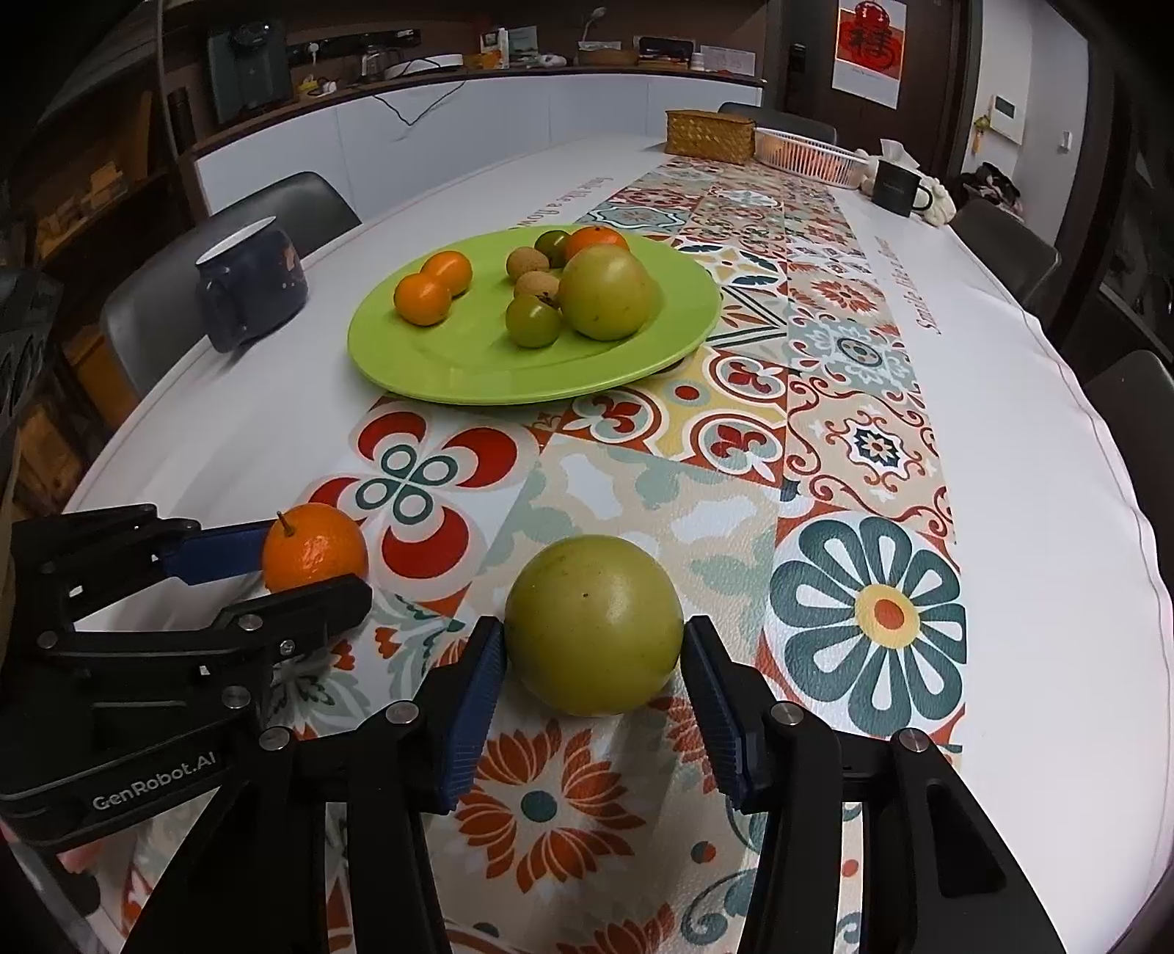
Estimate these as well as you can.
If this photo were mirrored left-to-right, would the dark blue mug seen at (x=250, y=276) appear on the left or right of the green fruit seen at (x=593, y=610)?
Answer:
right
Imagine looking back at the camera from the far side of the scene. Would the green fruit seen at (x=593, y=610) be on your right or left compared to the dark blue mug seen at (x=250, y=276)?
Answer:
left
